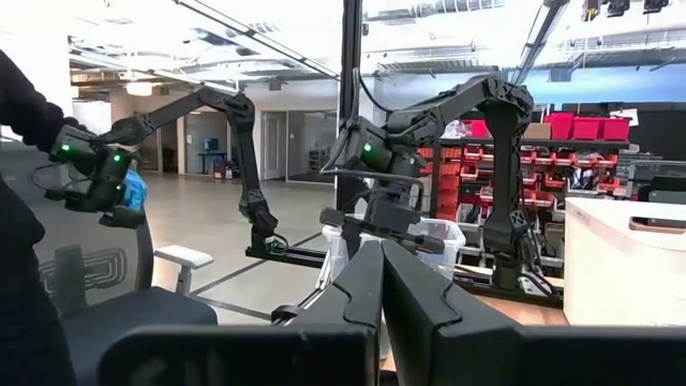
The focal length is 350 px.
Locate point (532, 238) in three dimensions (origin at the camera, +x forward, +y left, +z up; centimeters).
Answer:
(71.7, -39.2, -9.2)

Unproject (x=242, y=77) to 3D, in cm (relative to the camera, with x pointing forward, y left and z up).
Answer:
(551.9, 163.4, 187.5)

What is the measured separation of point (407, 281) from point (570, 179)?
2411 mm

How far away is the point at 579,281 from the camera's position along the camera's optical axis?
21.34 inches

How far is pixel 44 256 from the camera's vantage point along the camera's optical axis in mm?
1143

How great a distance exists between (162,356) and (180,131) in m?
6.305

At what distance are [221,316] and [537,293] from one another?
206.9 cm

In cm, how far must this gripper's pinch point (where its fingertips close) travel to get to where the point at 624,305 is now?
40.5

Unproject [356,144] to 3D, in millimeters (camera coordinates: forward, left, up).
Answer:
(453, -15, 66)

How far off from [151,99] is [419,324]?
6.429m

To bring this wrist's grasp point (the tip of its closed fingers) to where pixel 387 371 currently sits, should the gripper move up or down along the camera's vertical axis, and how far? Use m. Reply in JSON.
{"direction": "down", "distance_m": 0.215}

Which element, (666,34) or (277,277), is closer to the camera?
(277,277)

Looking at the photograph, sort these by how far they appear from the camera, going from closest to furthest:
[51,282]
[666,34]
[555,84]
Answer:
1. [51,282]
2. [666,34]
3. [555,84]

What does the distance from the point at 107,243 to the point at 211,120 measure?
15.656 feet

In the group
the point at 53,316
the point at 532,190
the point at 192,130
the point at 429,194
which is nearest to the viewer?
the point at 53,316

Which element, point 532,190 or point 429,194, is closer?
point 532,190

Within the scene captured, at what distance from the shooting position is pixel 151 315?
1.165 meters

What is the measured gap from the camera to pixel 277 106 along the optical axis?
5.534m

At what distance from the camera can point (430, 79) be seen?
5.090 meters

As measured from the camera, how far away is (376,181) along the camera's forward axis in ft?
1.596

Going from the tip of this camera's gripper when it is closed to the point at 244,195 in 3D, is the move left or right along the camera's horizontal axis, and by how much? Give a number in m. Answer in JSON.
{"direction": "left", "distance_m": 0.272}

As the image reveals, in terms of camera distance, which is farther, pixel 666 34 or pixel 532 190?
pixel 666 34

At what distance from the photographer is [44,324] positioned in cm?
64.5

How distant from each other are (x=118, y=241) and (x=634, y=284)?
1497mm

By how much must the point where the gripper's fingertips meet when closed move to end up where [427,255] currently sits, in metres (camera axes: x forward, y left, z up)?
(0.485, -0.131, -0.086)

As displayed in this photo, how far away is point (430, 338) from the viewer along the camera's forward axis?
6.0 cm

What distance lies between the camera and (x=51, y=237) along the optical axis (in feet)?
3.807
